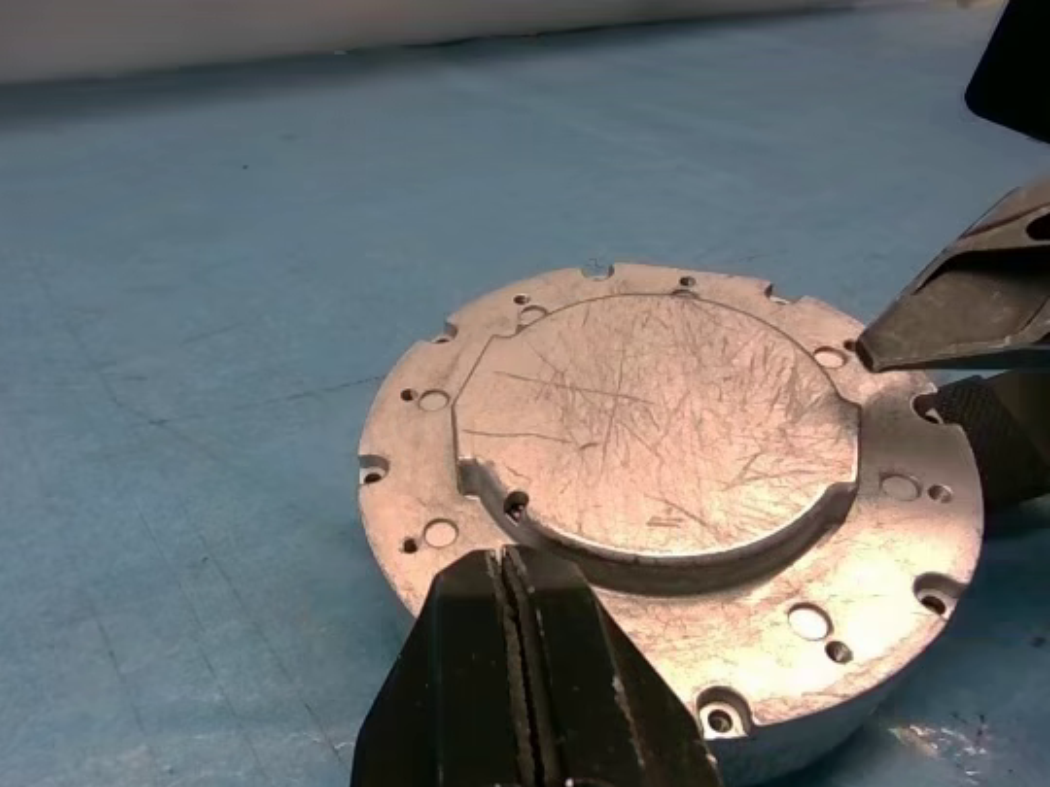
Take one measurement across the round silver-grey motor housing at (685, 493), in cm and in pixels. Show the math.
True span ~ 9.7 cm
Edge pixels: (414, 346), (938, 631)
Span in the image = sqrt((938 - 414)**2 + (631 - 346)**2) = 596 px
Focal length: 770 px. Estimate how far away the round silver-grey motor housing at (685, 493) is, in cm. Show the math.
Depth = focal length * true span / span in the image = 770 * 9.7 / 596 = 12.5 cm
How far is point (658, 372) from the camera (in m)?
0.131
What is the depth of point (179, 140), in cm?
37.1
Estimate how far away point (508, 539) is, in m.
0.116
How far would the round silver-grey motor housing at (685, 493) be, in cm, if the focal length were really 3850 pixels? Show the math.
Depth = focal length * true span / span in the image = 3850 * 9.7 / 596 = 62.7 cm
